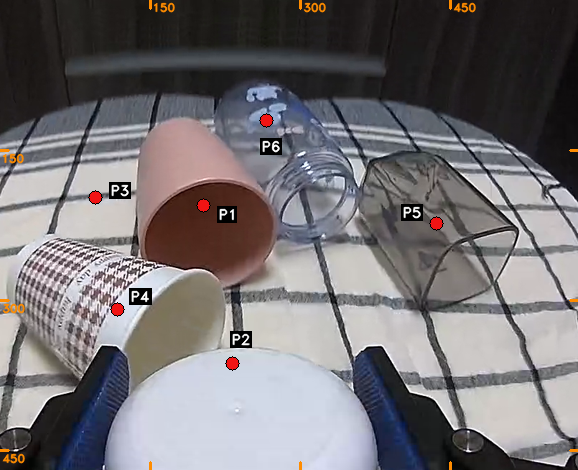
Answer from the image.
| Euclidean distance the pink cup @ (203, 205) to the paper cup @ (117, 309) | 4.4 inches |
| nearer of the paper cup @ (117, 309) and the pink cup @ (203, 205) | the paper cup |
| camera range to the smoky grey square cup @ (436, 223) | 9.3 inches |
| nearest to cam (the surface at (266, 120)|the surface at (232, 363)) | the surface at (232, 363) |
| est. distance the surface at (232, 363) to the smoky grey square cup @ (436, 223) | 6.7 inches |
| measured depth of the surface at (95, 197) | 12.1 inches |
